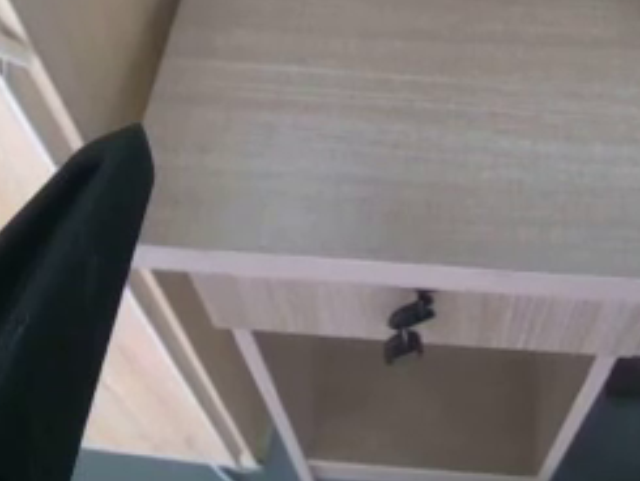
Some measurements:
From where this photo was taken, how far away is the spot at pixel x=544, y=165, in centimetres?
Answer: 48.4 centimetres.
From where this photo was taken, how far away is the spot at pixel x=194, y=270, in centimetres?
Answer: 49.6 centimetres.
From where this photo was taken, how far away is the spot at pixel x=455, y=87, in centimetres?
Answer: 51.7 centimetres.
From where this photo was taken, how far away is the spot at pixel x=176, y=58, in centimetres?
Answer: 54.5 centimetres.
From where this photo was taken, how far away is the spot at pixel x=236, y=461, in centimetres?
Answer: 105.5 centimetres.
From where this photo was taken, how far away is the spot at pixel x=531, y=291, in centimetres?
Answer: 46.9 centimetres.
